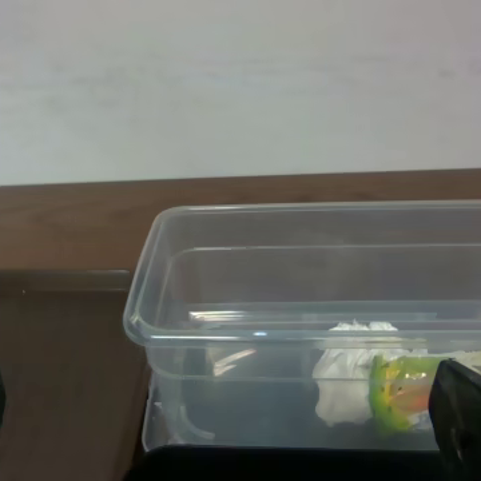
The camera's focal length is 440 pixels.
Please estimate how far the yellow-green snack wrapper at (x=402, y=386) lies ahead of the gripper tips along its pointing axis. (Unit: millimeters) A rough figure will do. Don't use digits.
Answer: One hundred twenty-three millimetres.
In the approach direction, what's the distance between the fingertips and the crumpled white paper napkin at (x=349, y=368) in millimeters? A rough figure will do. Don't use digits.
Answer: One hundred twenty-eight millimetres.
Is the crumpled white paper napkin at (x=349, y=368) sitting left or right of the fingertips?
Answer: Right.
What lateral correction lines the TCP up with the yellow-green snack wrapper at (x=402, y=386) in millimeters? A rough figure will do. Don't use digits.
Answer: One hundred eleven millimetres to the right.
